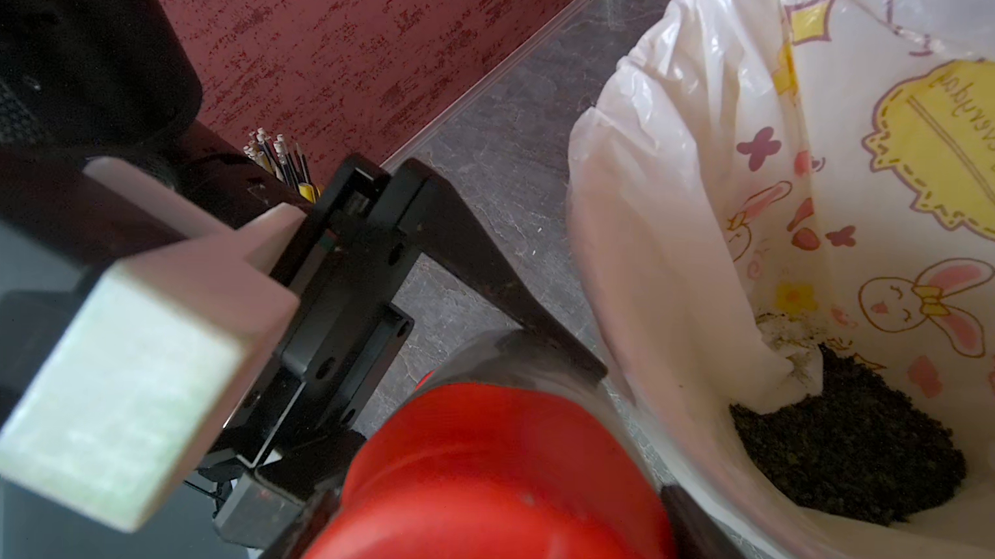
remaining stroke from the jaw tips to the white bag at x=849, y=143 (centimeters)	16.9
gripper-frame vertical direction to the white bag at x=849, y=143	up
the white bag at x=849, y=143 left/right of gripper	right
